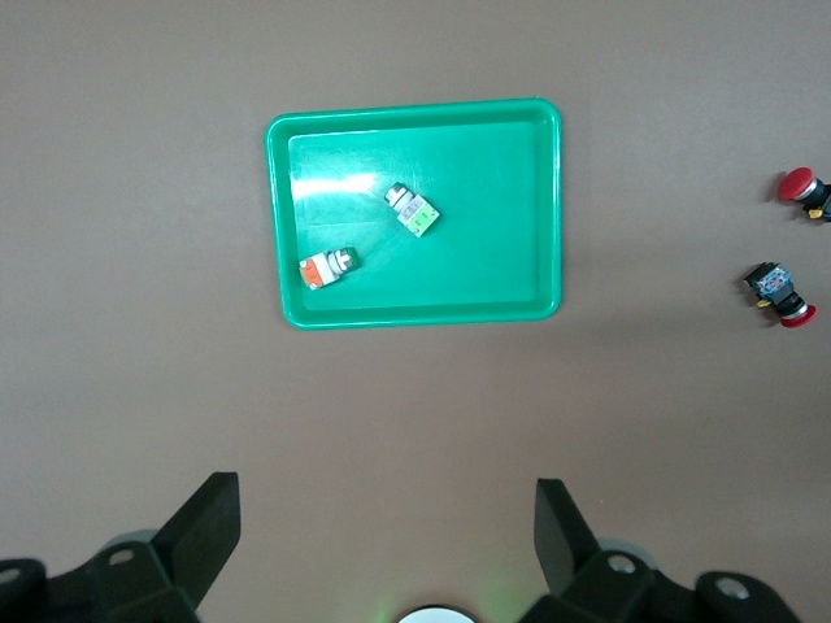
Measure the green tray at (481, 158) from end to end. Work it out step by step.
Physical size ≈ 33.4 cm
Opposite edges: (275, 221), (559, 208)
Size in pixels = √((559 - 275)² + (221 - 208)²) = 284 px
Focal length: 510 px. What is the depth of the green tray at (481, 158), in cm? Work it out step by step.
Depth = focal length × physical size / size in pixels = 510 × 33.4 / 284 = 60.0 cm
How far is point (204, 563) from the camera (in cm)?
12.8
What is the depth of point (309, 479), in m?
0.685
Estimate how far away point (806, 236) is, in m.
0.602
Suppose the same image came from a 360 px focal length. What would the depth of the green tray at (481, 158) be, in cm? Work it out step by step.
Depth = focal length × physical size / size in pixels = 360 × 33.4 / 284 = 42.3 cm
